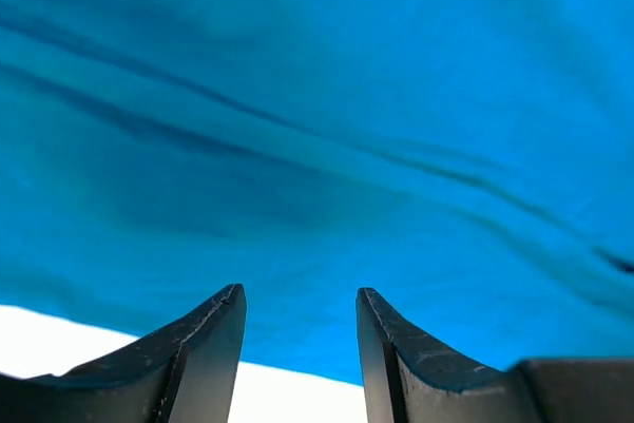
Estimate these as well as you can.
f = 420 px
For the fingertips to be even with the pinched teal cloth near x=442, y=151, the arm must advance 5.5 cm.
Relative to the end effector, the pinched teal cloth falls on the right.
